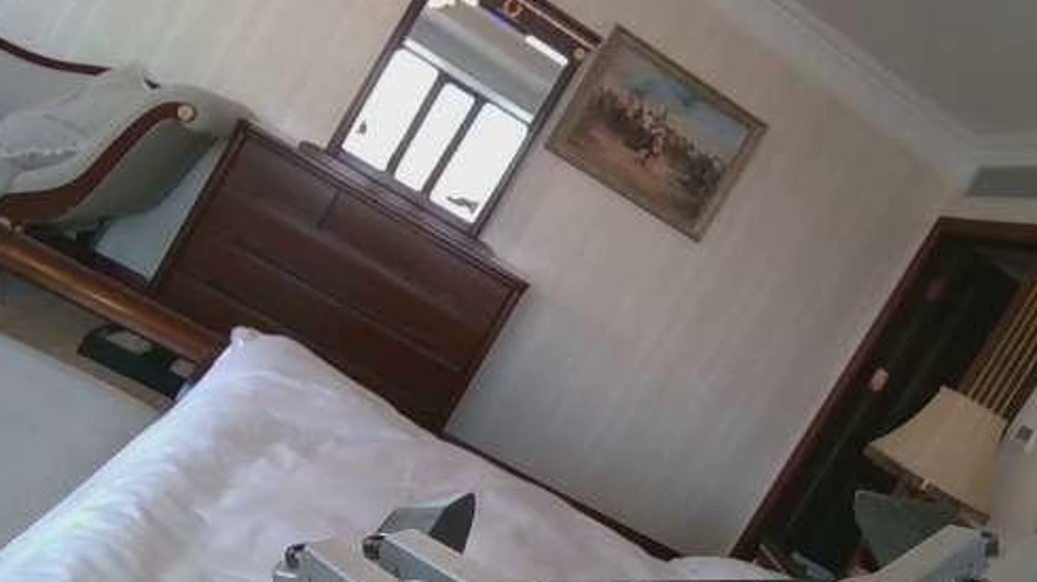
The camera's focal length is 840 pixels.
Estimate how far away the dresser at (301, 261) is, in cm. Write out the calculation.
Real size: about 110.7 cm
Opposite edges: (195, 208), (485, 353)
Size in pixels = sqrt((485 - 195)^2 + (353 - 208)^2) = 324 px
Distance = focal length * real size / size in pixels = 840 * 110.7 / 324 = 287.0 cm
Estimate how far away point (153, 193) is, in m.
2.98
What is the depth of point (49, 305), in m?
2.88
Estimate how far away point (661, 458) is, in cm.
381.8
